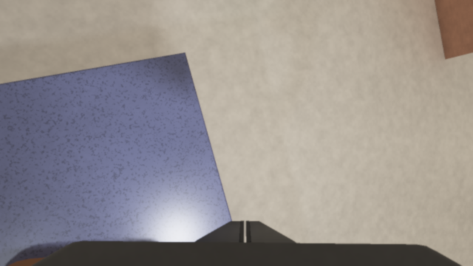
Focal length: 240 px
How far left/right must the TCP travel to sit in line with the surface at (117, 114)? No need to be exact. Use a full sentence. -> Seen from the wrist camera, the surface at (117, 114) is offset from the fingertips by 14 centimeters left.
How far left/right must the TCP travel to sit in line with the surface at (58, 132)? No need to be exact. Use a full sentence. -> Seen from the wrist camera, the surface at (58, 132) is offset from the fingertips by 20 centimeters left.
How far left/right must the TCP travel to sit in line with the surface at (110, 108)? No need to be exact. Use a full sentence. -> Seen from the wrist camera, the surface at (110, 108) is offset from the fingertips by 15 centimeters left.
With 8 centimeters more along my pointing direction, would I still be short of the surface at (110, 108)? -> yes
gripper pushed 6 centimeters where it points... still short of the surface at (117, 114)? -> yes
